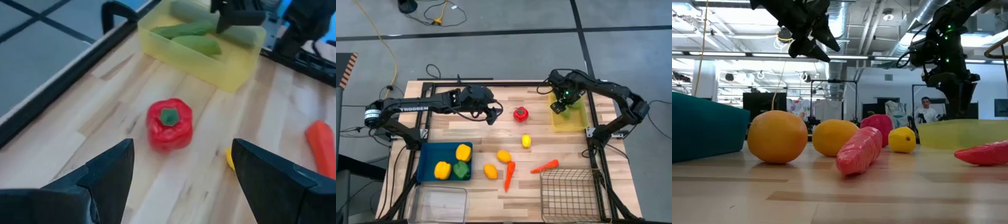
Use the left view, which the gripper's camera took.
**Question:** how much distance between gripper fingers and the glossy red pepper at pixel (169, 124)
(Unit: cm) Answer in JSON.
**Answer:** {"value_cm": 18.1}

